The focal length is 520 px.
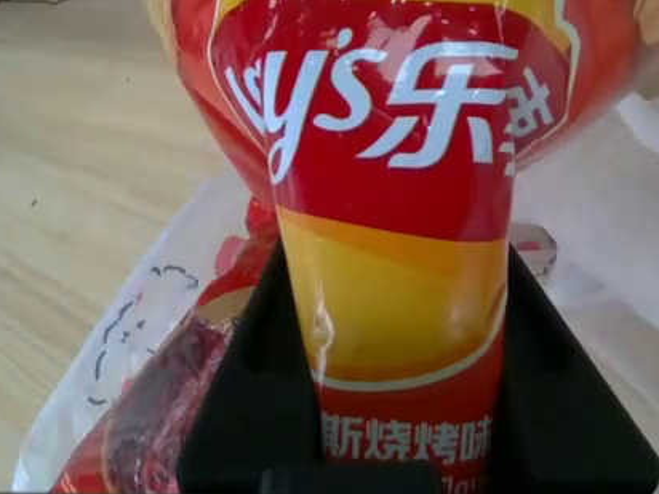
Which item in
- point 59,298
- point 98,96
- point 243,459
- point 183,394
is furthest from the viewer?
point 98,96

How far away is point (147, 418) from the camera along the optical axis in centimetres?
10.5

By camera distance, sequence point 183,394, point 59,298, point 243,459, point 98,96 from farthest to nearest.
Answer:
point 98,96
point 59,298
point 183,394
point 243,459

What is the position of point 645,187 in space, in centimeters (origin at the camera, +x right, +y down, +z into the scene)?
(12.4, -2.3, 19.8)

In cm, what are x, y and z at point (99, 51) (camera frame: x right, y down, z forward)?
(-23.3, -19.9, 52.9)

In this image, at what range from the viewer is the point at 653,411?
21.8cm

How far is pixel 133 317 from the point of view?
7.52 inches

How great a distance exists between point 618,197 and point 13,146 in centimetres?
51.3

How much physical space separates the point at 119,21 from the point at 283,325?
1.863 feet

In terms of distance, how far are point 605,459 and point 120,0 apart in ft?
2.102

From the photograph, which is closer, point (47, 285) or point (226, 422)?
point (226, 422)

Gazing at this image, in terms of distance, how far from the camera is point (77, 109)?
0.492 meters

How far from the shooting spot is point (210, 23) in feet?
0.255

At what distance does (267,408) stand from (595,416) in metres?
0.044

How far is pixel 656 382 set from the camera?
221mm

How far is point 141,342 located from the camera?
190 millimetres

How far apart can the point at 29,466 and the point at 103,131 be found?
1.153 ft

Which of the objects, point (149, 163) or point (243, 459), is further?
point (149, 163)

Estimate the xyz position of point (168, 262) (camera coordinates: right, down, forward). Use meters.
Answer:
(-0.062, 0.006, 0.202)

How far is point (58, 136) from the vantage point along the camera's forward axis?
481 mm

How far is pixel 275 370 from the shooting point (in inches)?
3.06

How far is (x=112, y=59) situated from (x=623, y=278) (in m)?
0.493

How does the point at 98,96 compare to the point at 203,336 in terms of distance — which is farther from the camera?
the point at 98,96
